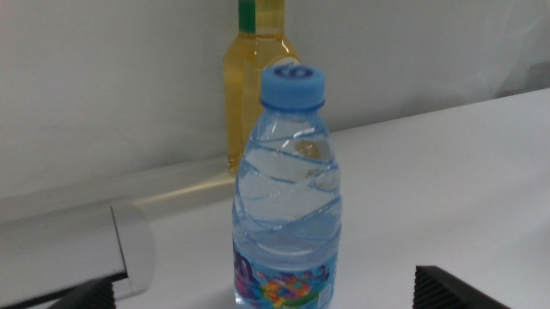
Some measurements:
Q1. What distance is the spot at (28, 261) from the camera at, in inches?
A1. Roughly 11.6 in from the viewpoint.

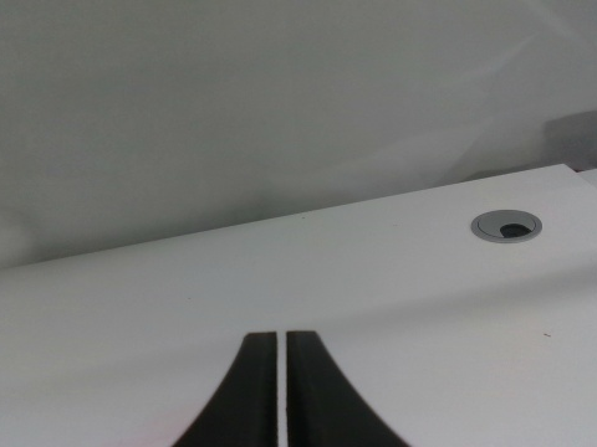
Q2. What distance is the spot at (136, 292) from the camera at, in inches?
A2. Roughly 19.9 in from the viewpoint.

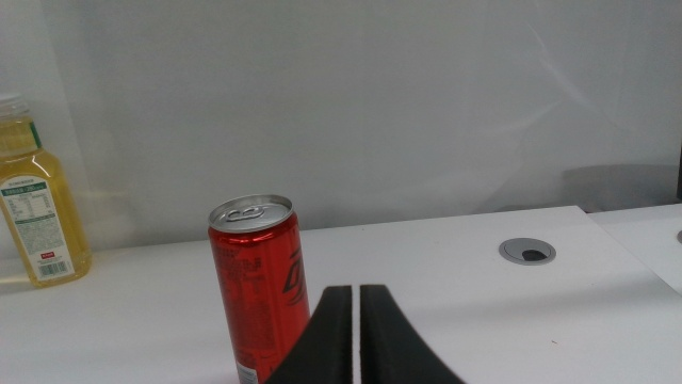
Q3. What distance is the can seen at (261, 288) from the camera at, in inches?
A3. Roughly 11.5 in from the viewpoint.

